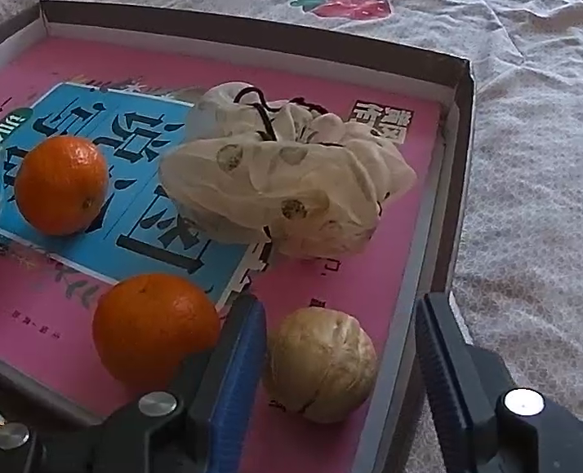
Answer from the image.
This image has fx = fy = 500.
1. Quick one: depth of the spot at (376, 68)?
25.9 cm.
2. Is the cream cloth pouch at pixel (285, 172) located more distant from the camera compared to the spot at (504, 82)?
Nope.
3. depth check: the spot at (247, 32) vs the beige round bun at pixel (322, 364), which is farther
The spot at (247, 32).
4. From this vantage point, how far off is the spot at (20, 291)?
17.5 cm.
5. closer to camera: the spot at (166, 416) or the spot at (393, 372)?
The spot at (166, 416).
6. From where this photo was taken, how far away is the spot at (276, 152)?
14.1 cm.
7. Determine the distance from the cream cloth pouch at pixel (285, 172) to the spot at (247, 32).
16.8 cm.
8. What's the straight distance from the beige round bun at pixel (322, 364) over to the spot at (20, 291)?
12.4 cm.
